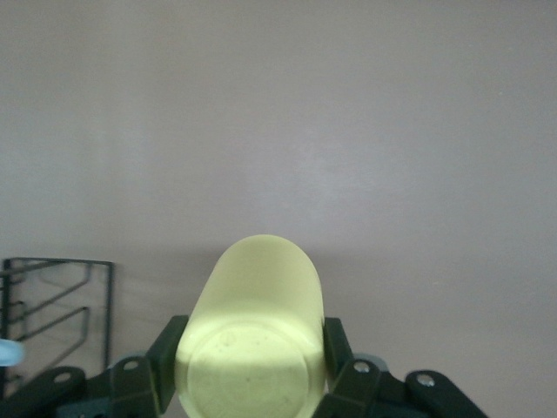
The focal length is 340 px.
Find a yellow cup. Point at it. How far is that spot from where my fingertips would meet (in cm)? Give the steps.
Where the fingertips would meet: at (258, 333), depth ≈ 16.4 cm
Yellow cup: at (250, 357), depth ≈ 12.8 cm
Ahead = object depth - fingertip depth = 12.8 - 16.4 = -3.6 cm
Right of the fingertips ≈ -0.1 cm
Down from the fingertips ≈ -0.4 cm
Distance = √(ahead² + right² + down²) = √((-3.6)² + (-0.1)² + (-0.4)²) = 3.6 cm
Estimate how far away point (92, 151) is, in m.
0.409
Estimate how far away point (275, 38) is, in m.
0.399
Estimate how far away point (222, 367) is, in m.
0.129
